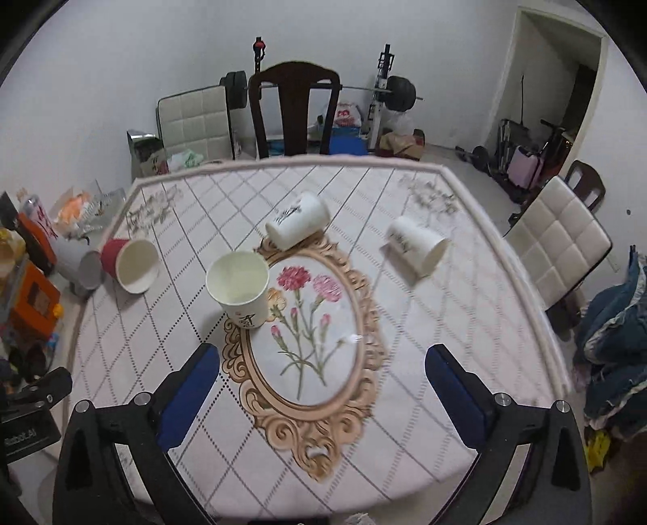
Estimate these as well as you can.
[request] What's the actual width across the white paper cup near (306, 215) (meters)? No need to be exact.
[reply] Approx. 0.05m.
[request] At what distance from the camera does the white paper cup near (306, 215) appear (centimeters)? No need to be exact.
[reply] Approx. 38cm.
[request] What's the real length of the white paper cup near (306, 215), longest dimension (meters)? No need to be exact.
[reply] Approx. 0.10m.
